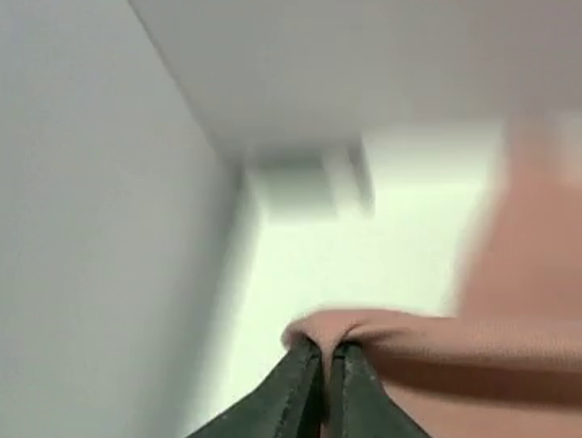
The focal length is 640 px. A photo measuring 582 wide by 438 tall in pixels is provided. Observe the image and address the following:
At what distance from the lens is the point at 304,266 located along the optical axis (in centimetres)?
52.4

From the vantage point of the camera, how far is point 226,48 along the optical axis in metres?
0.575

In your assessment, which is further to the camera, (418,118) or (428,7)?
(418,118)

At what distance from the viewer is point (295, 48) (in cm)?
56.6

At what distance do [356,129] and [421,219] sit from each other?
12.3 centimetres

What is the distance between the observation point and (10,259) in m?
0.397

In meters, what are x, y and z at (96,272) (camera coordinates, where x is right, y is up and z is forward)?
(-0.138, -0.039, 0.469)

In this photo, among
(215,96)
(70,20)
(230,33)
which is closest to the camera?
(70,20)

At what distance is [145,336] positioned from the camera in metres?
0.517

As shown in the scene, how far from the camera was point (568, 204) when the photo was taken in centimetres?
46.9

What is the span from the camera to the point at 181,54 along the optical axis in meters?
0.586

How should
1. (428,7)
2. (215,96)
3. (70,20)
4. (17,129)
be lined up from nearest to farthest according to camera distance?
(17,129)
(70,20)
(428,7)
(215,96)

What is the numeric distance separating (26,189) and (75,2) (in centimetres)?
14.5

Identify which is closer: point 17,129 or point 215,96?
point 17,129

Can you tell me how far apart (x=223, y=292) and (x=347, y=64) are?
0.741 ft

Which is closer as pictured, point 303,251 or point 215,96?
point 303,251

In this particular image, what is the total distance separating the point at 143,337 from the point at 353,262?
0.178m

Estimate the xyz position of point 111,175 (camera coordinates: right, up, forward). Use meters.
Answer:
(-0.133, 0.032, 0.496)

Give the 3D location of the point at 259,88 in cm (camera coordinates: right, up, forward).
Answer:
(-2.8, 11.9, 61.0)

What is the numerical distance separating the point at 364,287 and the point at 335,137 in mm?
165

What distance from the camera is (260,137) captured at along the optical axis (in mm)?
630

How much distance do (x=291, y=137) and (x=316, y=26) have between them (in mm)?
110

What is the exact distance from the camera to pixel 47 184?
1.415ft
